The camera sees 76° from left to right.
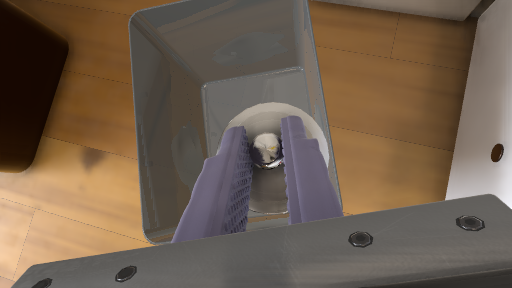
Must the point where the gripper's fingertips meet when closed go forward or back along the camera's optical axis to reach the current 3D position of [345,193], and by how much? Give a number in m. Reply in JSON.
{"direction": "forward", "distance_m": 0.472}

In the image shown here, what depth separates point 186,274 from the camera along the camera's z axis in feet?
0.222

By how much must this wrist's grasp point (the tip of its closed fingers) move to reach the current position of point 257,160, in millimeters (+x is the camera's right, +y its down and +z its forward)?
(-5, 10, -10)

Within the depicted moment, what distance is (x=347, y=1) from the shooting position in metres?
0.699

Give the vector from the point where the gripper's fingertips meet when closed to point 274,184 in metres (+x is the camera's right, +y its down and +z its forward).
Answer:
(0.005, 0.025, 0.004)

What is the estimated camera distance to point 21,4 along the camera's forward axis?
851 mm

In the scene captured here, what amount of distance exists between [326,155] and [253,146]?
45 millimetres

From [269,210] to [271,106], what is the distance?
6.2cm

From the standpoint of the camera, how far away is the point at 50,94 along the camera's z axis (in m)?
0.778

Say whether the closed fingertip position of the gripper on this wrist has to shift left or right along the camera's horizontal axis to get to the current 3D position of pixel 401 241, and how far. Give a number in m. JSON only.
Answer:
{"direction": "right", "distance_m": 0.022}

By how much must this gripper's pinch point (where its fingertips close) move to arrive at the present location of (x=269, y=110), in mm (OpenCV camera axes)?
(2, -19, 15)

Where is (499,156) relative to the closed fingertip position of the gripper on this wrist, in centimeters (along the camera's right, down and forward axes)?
(31.3, 1.8, 24.7)

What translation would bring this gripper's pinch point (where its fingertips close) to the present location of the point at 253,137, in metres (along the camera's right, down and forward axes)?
(-0.007, -0.002, 0.012)

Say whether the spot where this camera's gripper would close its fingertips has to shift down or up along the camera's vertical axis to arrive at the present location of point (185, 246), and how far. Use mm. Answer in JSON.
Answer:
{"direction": "down", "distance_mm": 25}

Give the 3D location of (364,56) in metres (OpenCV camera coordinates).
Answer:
(0.227, -0.183, 0.692)

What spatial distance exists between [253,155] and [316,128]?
0.145ft

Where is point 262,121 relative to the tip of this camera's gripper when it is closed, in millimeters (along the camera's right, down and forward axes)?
(-2, -12, 13)

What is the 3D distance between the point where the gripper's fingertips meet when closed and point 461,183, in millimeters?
479

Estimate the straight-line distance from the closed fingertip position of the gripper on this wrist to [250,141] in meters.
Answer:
0.015

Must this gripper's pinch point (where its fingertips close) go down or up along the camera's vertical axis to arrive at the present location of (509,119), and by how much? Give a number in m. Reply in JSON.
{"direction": "up", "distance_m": 0.031}
